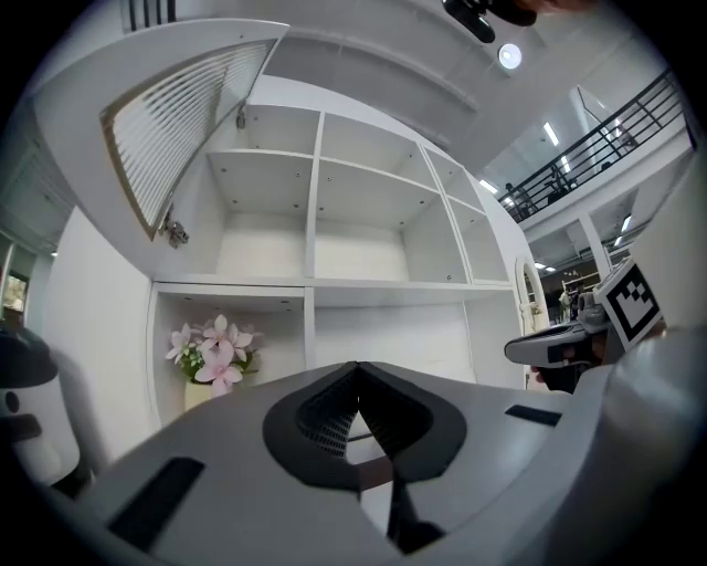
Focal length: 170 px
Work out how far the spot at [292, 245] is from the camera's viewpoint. 20.2 in
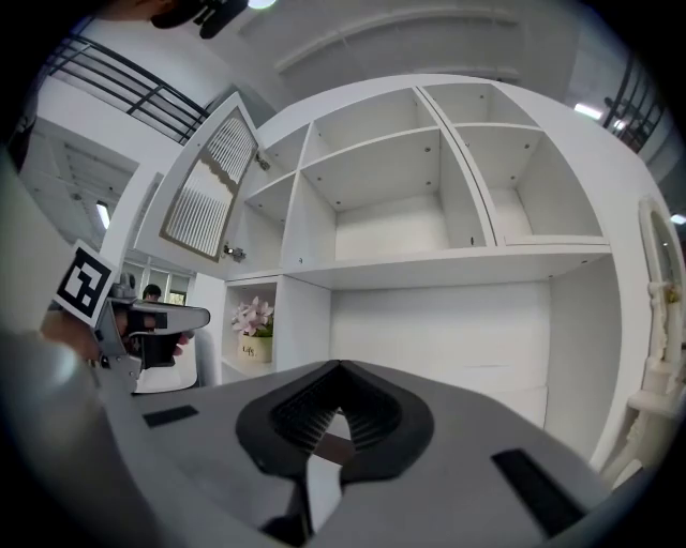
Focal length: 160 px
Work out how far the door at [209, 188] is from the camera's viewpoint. 14.5 in
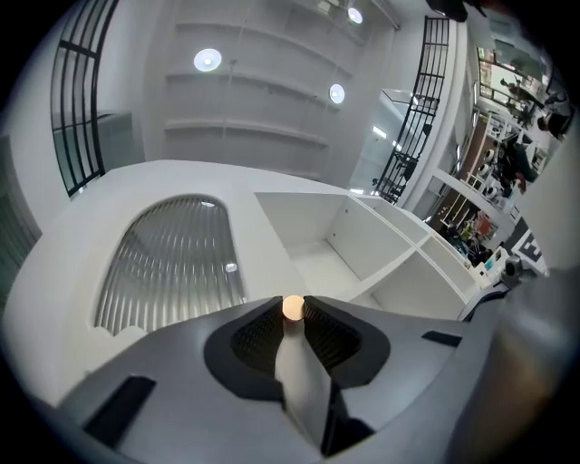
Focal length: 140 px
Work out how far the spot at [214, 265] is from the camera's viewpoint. 6.1 in
